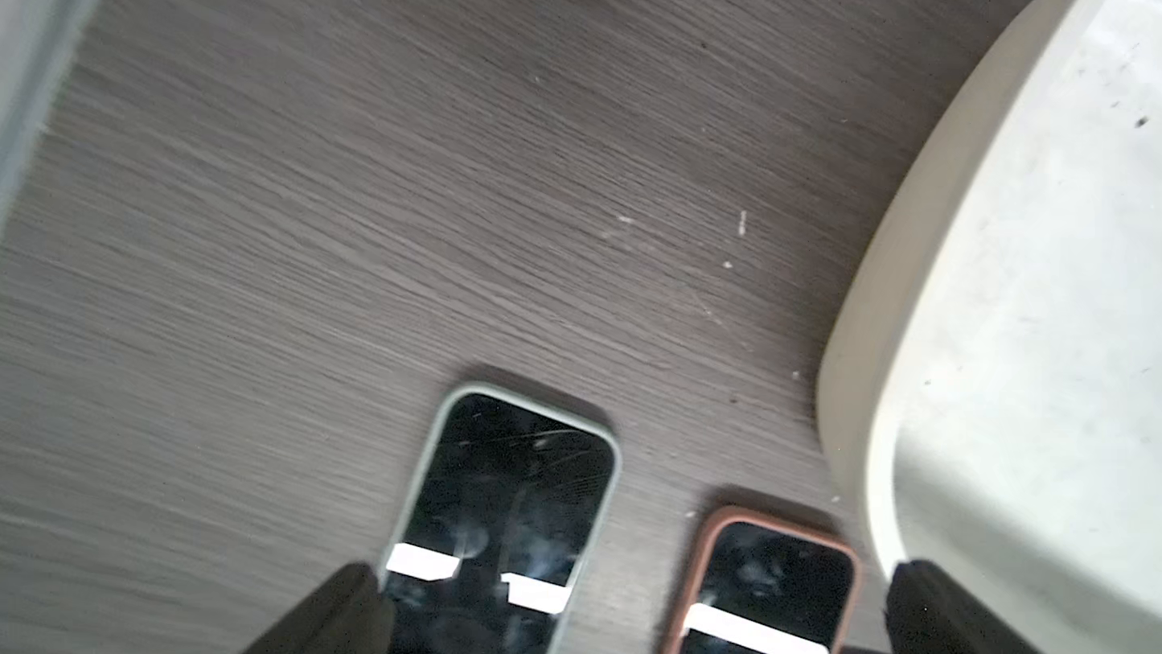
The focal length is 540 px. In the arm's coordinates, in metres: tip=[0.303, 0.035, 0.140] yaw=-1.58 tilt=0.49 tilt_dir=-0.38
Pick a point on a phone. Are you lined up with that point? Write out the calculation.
Phone: pixel (754, 638)
Spot straight below the gripper: (564, 427)
Error right in the image ≈ 0.082 m
Error up in the image ≈ -0.090 m
Image right, in the arm's axes = (cos(yaw), sin(yaw)) = (cos(-1.58), sin(-1.58)) = (-0.009, -1.000)
Image up, in the arm's axes = (-sin(yaw), cos(yaw)) = (1.000, -0.009)
Move = error right · image right + error up · image up = 0.082 · (-0.009, -1.000) + (-0.090) · (1.000, -0.009) = (-0.091, -0.081) m
Target = tip + move = (0.303, 0.035) + (-0.091, -0.081) = (0.212, -0.046) m
Length of the move = √((-0.091)² + (-0.081)²) = 0.122 m
Lined up (within 0.02 m)? 0.122 ≥ 0.02, so no
